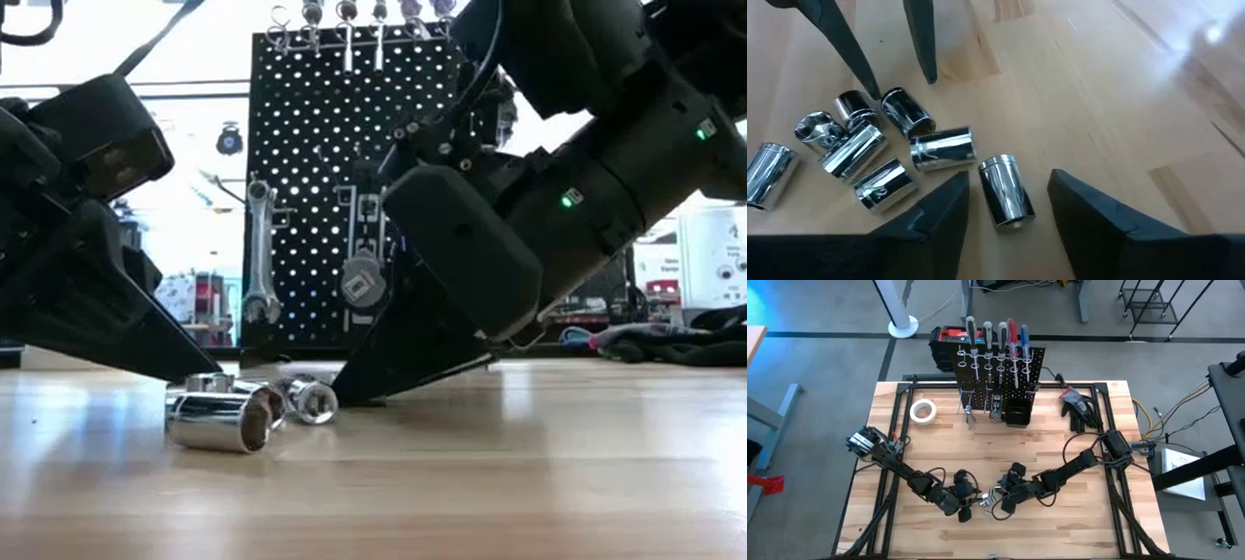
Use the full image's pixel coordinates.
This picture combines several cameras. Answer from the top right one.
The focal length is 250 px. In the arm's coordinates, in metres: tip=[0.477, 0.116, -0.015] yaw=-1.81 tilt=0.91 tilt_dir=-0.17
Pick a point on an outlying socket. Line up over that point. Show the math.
Outlying socket: at (1006, 191)
Spot straight below the gripper: (1018, 181)
Offset right in the picture ≈ -0.005 m
Offset up in the picture ≈ -0.008 m
Picture right, in the arm's axes = (cos(yaw), sin(yaw)) = (cos(-1.81), sin(-1.81)) = (-0.237, -0.972)
Picture up, in the arm's axes = (-sin(yaw), cos(yaw)) = (0.972, -0.237)
Move = offset right × picture right + offset up × picture up = -0.005 × (-0.237, -0.972) + (-0.008) × (0.972, -0.237) = (-0.007, 0.007) m
Target = tip + move = (0.477, 0.116) + (-0.007, 0.007) = (0.470, 0.123) m
Length of the move = √((-0.007)² + 0.007²) = 0.010 m
Lined up before the move (within 0.02 m)? 0.010 < 0.02, so yes
